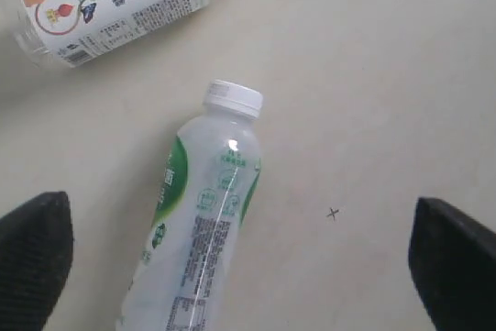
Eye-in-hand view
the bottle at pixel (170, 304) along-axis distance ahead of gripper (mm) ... 113
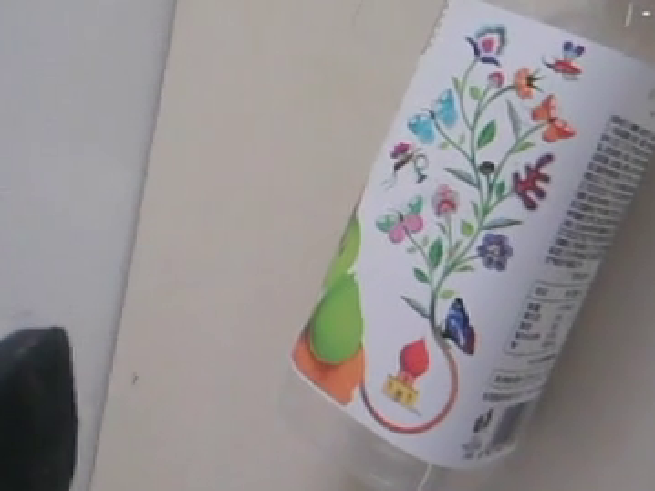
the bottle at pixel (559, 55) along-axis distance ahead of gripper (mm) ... 106
